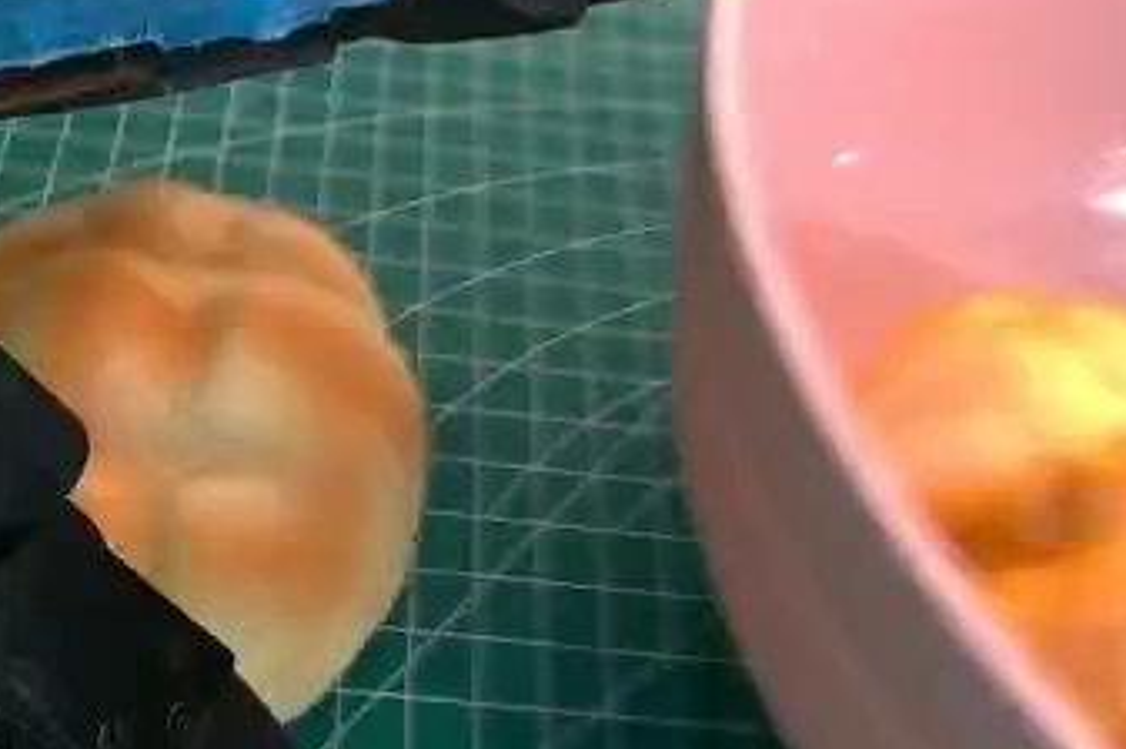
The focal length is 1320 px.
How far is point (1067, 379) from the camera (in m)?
0.13
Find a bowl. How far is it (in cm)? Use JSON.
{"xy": [1077, 18], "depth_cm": 21.1}
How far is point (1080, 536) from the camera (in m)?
0.13
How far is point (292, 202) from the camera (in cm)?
24.1
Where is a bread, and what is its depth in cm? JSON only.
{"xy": [228, 369], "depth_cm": 15.7}
